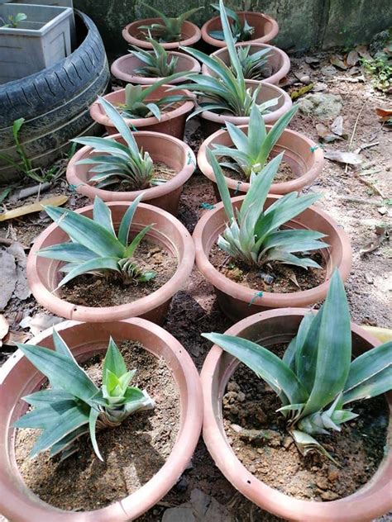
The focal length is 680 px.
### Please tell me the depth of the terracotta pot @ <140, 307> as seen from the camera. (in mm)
1101 mm

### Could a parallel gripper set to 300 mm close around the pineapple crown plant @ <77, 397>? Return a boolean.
True

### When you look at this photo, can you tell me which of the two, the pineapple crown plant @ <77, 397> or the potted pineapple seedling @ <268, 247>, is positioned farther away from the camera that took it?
The potted pineapple seedling

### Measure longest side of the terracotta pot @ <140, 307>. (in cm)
29.1 cm

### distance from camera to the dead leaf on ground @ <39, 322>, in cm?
132.1 cm

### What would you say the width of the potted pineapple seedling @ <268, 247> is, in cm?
29.4 cm

